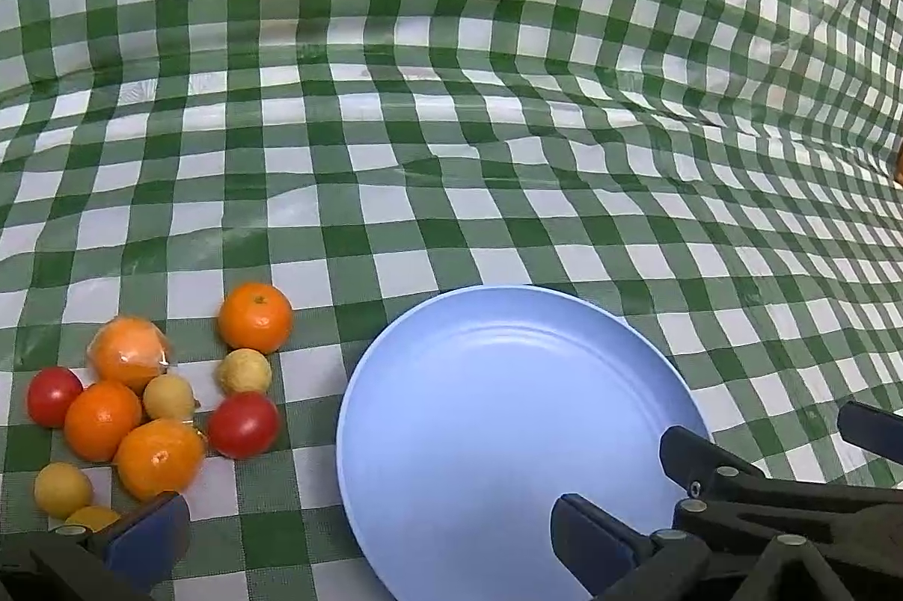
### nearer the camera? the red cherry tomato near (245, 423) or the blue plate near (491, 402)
The red cherry tomato.

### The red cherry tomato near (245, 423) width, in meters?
0.027 m.

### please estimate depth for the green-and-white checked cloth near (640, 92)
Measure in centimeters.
45.0 cm.

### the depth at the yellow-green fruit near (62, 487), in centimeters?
19.1 cm.

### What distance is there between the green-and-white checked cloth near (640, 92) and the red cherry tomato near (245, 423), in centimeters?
48.2 cm.

